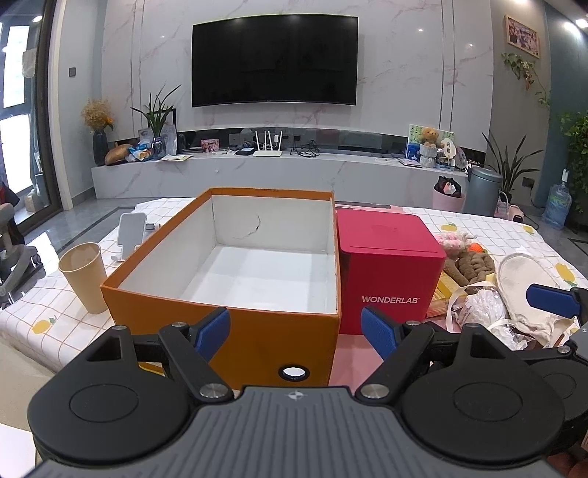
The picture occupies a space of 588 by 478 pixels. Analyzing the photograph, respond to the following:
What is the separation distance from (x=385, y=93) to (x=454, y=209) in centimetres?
94.5

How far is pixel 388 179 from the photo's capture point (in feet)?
5.67

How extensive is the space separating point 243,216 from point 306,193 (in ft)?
0.38

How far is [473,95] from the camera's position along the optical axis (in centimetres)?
155.0

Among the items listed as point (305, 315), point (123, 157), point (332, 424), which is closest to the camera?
point (332, 424)

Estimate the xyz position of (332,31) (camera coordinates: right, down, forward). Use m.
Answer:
(0.252, -1.410, 1.401)

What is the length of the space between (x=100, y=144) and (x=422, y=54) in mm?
2673

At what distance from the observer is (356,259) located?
0.869 feet

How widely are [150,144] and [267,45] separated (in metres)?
1.19

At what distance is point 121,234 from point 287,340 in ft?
1.34

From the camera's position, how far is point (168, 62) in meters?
1.62

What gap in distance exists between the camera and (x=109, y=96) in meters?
1.77

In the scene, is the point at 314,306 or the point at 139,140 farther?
the point at 139,140

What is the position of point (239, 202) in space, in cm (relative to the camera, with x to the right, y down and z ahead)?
(-9.2, -7.2, 45.1)

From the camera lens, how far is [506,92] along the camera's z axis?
146.4 centimetres

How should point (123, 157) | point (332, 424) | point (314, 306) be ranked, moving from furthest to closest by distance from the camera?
point (123, 157), point (314, 306), point (332, 424)

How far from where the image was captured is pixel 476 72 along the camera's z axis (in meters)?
1.45

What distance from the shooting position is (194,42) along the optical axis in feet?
4.84

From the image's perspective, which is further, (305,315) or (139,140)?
(139,140)

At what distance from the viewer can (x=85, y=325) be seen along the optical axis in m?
0.29

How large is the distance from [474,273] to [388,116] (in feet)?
5.66

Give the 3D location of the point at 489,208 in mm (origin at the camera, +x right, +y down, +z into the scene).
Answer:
(1322, -250, 1515)

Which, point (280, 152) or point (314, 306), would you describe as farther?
point (280, 152)
